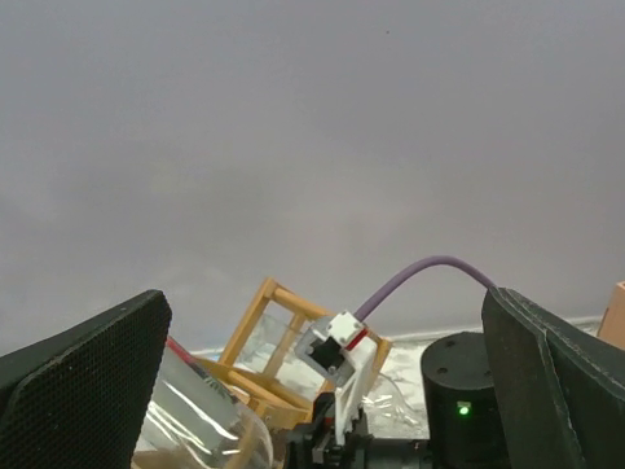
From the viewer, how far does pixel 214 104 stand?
718 mm

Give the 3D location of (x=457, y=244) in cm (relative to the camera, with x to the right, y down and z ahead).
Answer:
(24.0, 1.6, 90.9)

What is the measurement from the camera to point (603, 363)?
0.090 m

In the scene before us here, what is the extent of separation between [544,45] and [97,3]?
58.5cm

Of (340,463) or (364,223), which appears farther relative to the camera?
(364,223)

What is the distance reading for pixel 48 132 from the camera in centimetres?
69.6

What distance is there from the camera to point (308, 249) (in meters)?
0.851

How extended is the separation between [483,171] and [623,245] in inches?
14.18

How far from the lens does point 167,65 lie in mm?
684

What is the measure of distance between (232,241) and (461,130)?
37.1 centimetres

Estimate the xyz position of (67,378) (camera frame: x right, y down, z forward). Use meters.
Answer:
(-0.041, 0.024, 0.097)

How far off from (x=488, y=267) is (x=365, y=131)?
13.68 inches

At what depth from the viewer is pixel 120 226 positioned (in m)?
0.772

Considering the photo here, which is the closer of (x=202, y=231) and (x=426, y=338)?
(x=202, y=231)

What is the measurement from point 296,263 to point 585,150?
49.9cm

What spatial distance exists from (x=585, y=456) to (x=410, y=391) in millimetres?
786

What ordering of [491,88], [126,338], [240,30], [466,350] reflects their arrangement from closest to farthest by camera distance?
[126,338] < [466,350] < [240,30] < [491,88]

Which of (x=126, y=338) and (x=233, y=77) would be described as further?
(x=233, y=77)

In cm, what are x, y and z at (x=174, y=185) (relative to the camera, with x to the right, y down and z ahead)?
(-18.3, -6.5, 76.1)

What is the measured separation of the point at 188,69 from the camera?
27.21 inches

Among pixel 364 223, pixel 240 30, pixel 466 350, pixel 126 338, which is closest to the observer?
pixel 126 338

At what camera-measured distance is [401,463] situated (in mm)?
344

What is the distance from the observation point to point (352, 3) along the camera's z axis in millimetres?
689
